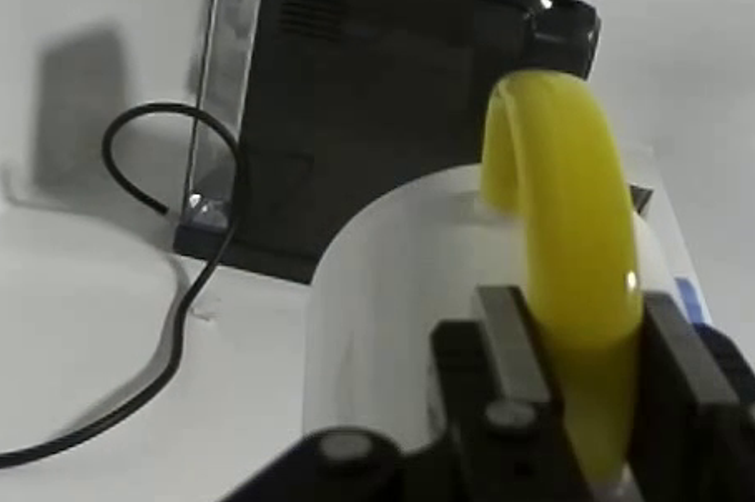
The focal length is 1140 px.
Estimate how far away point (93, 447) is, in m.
0.601
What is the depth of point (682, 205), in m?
1.487
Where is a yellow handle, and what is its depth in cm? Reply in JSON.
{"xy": [547, 165], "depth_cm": 16.6}
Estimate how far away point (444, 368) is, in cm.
14.1
